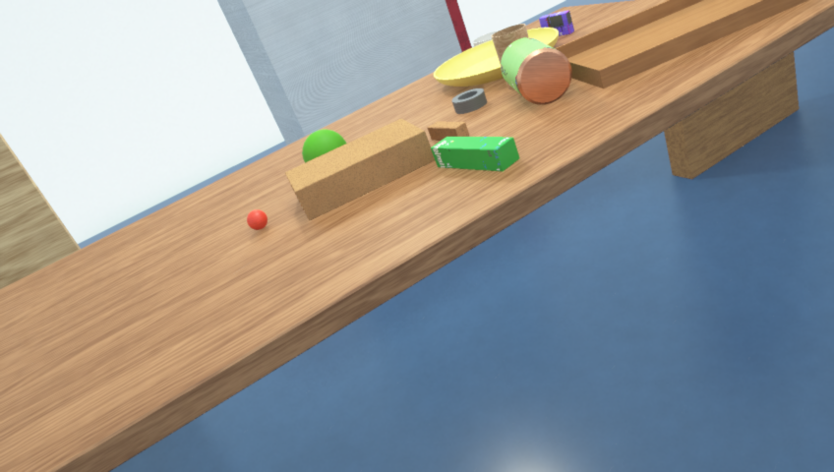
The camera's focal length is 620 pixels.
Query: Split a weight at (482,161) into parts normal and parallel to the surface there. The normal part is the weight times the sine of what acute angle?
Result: 0 deg
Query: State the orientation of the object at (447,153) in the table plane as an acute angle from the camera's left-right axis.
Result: 47 deg
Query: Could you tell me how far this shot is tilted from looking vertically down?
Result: 65 deg
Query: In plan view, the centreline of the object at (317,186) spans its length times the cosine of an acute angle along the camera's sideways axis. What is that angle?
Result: 20 deg
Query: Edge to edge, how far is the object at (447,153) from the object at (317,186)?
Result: 2.2 centimeters
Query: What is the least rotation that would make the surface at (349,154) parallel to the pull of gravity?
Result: 90 deg
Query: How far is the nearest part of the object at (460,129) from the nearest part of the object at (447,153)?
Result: 4.7 centimeters
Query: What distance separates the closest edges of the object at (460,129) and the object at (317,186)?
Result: 2.5 centimeters
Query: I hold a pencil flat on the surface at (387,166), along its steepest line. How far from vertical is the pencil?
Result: 0 deg
